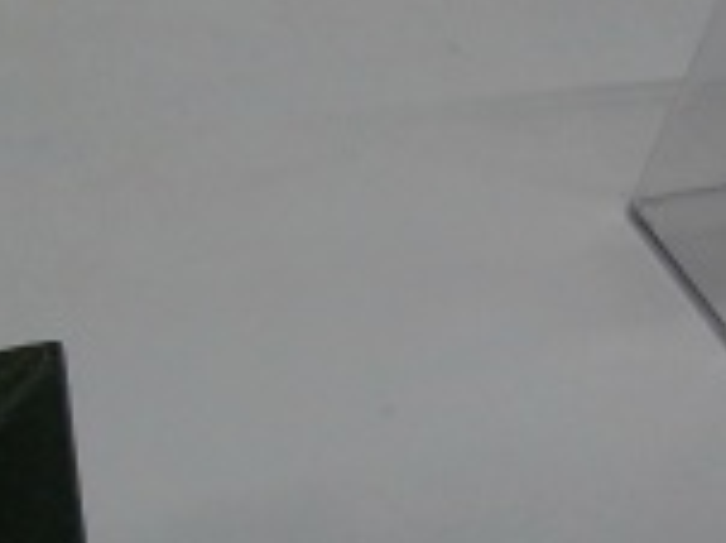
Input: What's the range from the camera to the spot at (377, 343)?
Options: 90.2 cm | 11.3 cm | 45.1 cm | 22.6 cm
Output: 22.6 cm
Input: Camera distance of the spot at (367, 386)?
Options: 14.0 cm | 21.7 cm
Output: 21.7 cm
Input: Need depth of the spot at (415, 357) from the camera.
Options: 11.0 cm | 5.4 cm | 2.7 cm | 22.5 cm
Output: 22.5 cm
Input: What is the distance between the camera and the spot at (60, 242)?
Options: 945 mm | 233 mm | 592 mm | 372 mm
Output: 233 mm
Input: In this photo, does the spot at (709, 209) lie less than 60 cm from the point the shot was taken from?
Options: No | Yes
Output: Yes
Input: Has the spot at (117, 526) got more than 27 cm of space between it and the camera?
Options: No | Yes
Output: No
